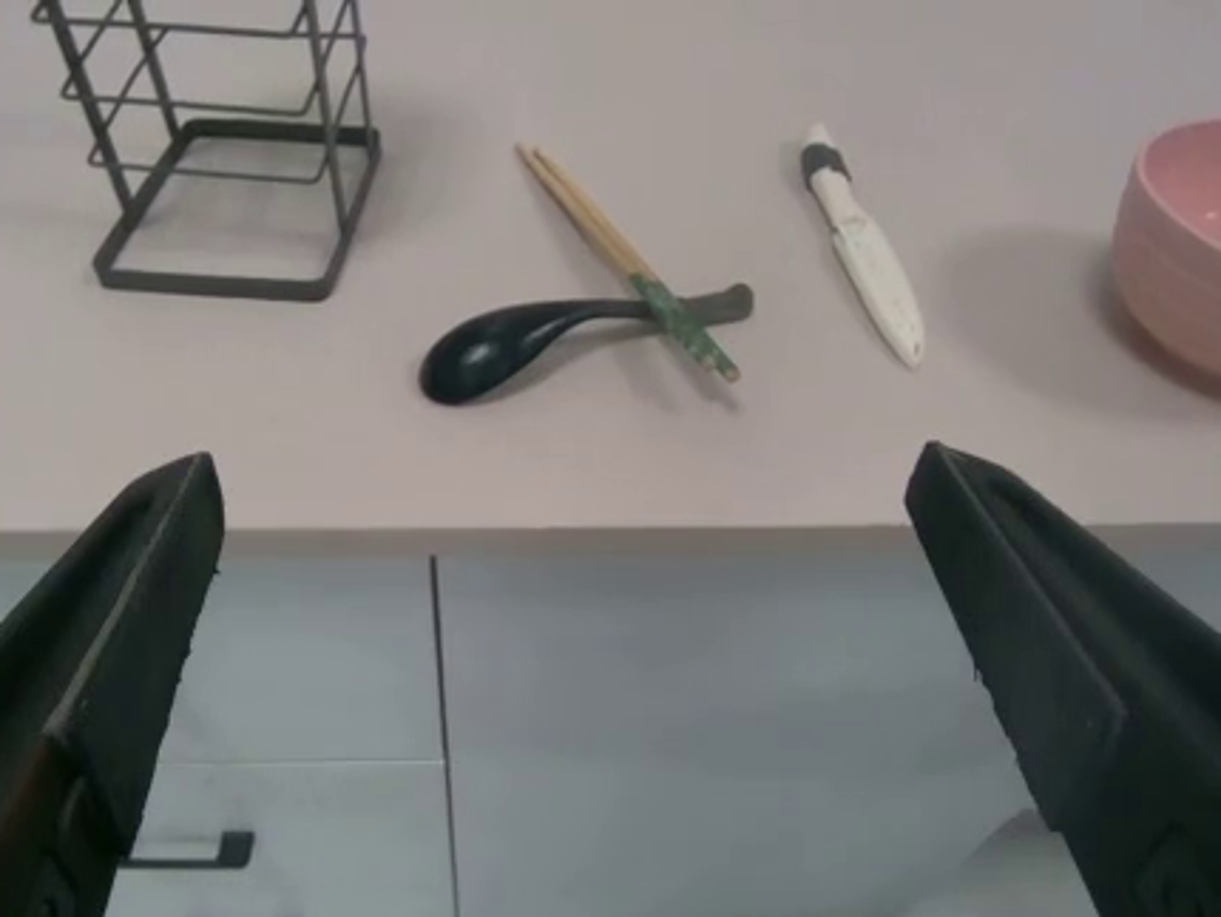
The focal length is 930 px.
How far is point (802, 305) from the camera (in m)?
0.458
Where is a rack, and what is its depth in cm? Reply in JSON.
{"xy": [185, 117], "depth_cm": 55.4}
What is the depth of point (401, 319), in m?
0.442
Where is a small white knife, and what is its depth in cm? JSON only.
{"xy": [861, 245], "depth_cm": 47.4}
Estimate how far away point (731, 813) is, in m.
0.644
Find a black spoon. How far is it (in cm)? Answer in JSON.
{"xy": [501, 339], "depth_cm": 39.5}
